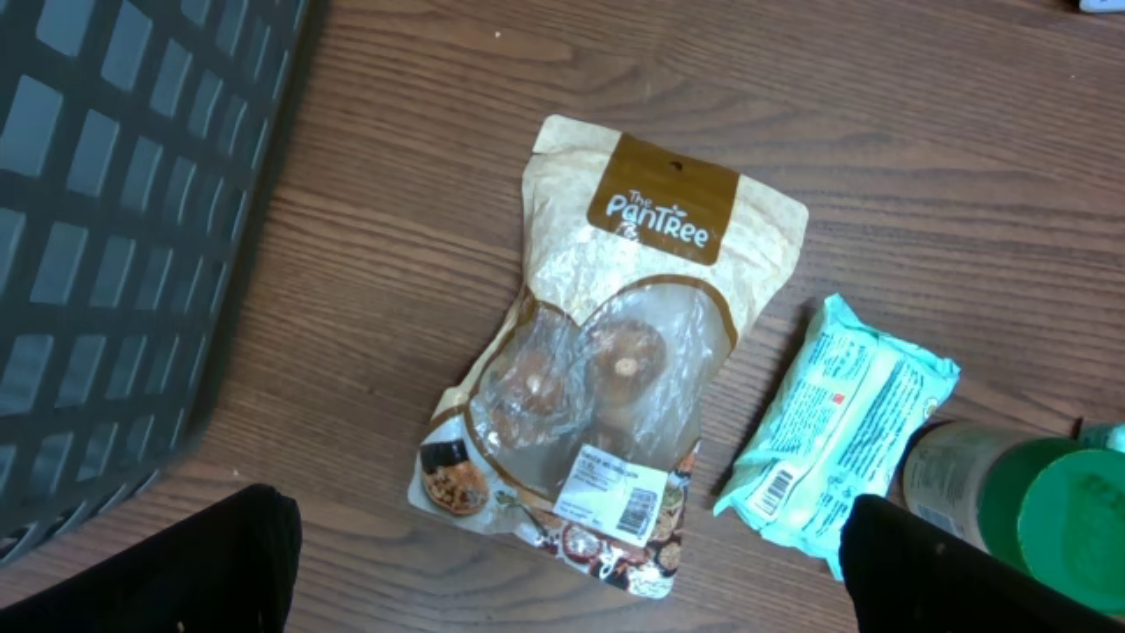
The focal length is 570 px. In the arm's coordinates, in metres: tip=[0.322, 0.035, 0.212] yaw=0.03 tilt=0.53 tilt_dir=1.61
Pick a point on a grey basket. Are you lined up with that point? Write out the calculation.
Grey basket: pixel (150, 90)
Going straight down, the gripper lands at: (563, 416)
Gap right in the picture ≈ -0.143 m
Gap up in the picture ≈ 0.117 m
Picture right, in the arm's axes = (cos(yaw), sin(yaw)) = (cos(0.03), sin(0.03)) = (1.000, 0.030)
Picture up, in the arm's axes = (-sin(yaw), cos(yaw)) = (-0.030, 1.000)
Move = gap right * picture right + gap up * picture up = -0.143 * (1.000, 0.030) + 0.117 * (-0.030, 1.000) = (-0.147, 0.113) m
Target = tip + move = (0.322, 0.035) + (-0.147, 0.113) = (0.175, 0.148) m
Length of the move = sqrt((-0.147)^2 + 0.113^2) = 0.185 m
Lined up (within 0.02 m)? 0.185 >= 0.02, so no
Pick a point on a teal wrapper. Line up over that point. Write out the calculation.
Teal wrapper: pixel (865, 385)
Going straight down, the gripper lands at: (563, 416)
Gap right in the picture ≈ 0.151 m
Gap up in the picture ≈ 0.016 m
Picture right, in the arm's axes = (cos(yaw), sin(yaw)) = (cos(0.03), sin(0.03)) = (1.000, 0.030)
Picture up, in the arm's axes = (-sin(yaw), cos(yaw)) = (-0.030, 1.000)
Move = gap right * picture right + gap up * picture up = 0.151 * (1.000, 0.030) + 0.016 * (-0.030, 1.000) = (0.151, 0.021) m
Target = tip + move = (0.322, 0.035) + (0.151, 0.021) = (0.473, 0.056) m
Length of the move = sqrt(0.151^2 + 0.021^2) = 0.152 m
Lined up before the move (within 0.02 m)? 0.152 >= 0.02, so no
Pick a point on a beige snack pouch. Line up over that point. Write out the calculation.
Beige snack pouch: pixel (661, 238)
Going straight down, the gripper lands at: (563, 416)
Gap right in the picture ≈ 0.048 m
Gap up in the picture ≈ 0.089 m
Picture right, in the arm's axes = (cos(yaw), sin(yaw)) = (cos(0.03), sin(0.03)) = (1.000, 0.030)
Picture up, in the arm's axes = (-sin(yaw), cos(yaw)) = (-0.030, 1.000)
Move = gap right * picture right + gap up * picture up = 0.048 * (1.000, 0.030) + 0.089 * (-0.030, 1.000) = (0.045, 0.090) m
Target = tip + move = (0.322, 0.035) + (0.045, 0.090) = (0.367, 0.125) m
Length of the move = sqrt(0.045^2 + 0.090^2) = 0.101 m
Lined up before the move (within 0.02 m)? 0.101 >= 0.02, so no
